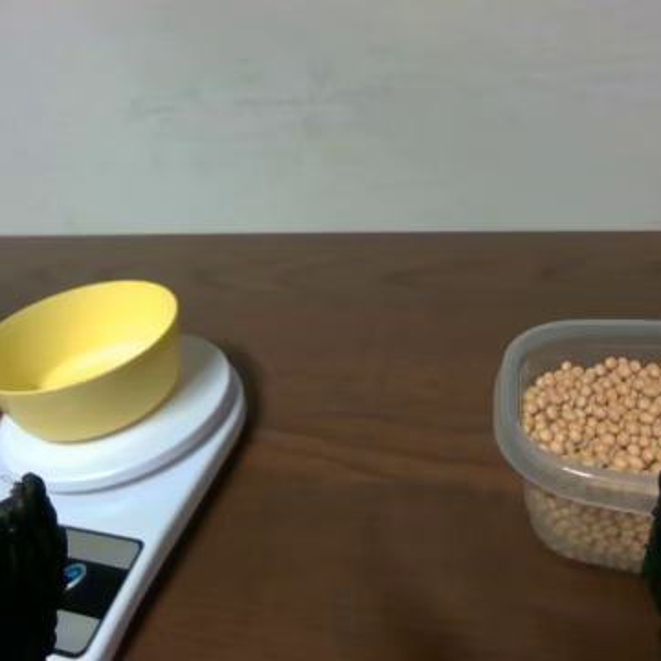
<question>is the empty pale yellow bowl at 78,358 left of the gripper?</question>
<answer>yes</answer>
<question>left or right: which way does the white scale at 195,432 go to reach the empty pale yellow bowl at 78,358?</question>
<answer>left</answer>
